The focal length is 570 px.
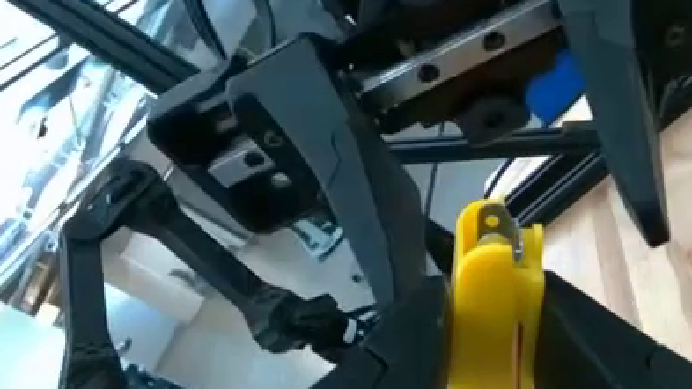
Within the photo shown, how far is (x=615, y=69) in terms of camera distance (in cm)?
10.9

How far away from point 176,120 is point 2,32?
427.5 centimetres

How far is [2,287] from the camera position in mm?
4132

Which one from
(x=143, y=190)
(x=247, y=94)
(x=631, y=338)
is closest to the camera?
(x=631, y=338)

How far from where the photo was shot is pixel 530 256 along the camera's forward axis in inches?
3.78

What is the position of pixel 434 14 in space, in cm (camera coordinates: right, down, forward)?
(2.5, -5.1, 15.9)

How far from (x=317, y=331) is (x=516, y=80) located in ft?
2.064

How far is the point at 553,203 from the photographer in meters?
0.549

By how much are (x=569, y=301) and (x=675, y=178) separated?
41.5 centimetres

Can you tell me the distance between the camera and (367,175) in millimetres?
134

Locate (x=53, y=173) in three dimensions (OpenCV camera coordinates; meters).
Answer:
(-2.037, -0.149, 4.356)

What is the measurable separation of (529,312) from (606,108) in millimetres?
46

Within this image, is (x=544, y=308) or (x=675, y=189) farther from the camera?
(x=675, y=189)

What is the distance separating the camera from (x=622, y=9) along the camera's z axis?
4.48 inches

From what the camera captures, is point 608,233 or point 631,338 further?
point 608,233

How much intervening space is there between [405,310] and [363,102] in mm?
93

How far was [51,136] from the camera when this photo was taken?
14.266 feet

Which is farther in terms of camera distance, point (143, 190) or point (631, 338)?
point (143, 190)

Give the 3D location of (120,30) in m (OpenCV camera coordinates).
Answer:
(-0.202, -0.149, 0.553)

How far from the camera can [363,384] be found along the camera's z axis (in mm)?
64

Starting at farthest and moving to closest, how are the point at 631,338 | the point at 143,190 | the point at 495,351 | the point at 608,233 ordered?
the point at 143,190, the point at 608,233, the point at 495,351, the point at 631,338

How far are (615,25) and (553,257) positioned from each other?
0.445 meters

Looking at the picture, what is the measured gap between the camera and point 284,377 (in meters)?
3.689
